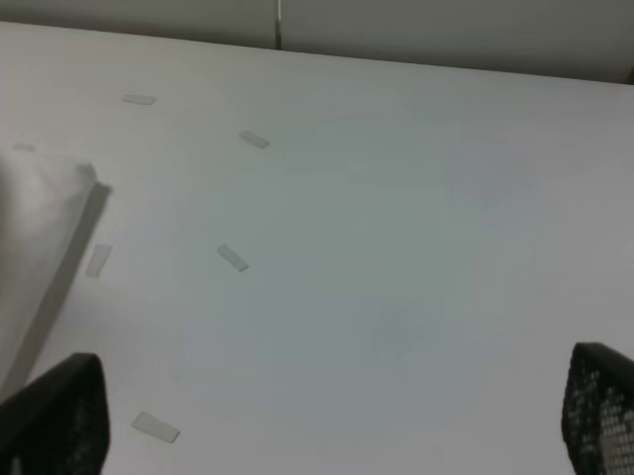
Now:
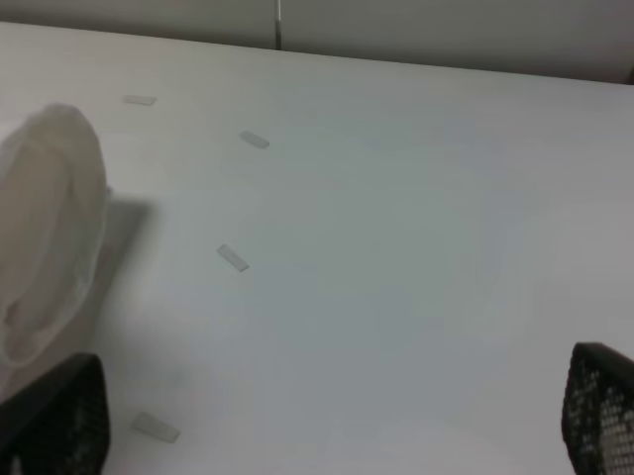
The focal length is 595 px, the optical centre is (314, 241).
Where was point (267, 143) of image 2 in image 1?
[267, 143]
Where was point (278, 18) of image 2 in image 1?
[279, 17]
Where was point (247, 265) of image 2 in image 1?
[246, 265]
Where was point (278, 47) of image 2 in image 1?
[279, 46]
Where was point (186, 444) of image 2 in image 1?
[185, 444]
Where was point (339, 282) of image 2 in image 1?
[339, 281]
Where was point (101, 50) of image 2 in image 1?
[100, 50]
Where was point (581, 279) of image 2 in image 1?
[582, 278]
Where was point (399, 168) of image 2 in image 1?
[399, 168]
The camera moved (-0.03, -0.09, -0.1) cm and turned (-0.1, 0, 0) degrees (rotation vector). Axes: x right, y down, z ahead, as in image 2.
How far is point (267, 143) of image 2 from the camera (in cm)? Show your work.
Match in image 1: (267, 143)
Lens distortion: small
Corrected for the turn = (267, 143) rotated by (0.1, 0, 0) degrees = (267, 142)
Parallax in y = 142 - 143 = -1 px, too small to triangulate
Depth ≈ 52.4 cm
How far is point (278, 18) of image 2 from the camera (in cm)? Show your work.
Match in image 1: (279, 17)
Lens distortion: small
Corrected for the turn = (279, 17) rotated by (0.1, 0, 0) degrees = (279, 16)
Parallax in y = 16 - 18 = -2 px, too small to triangulate
Depth ≈ 64.9 cm
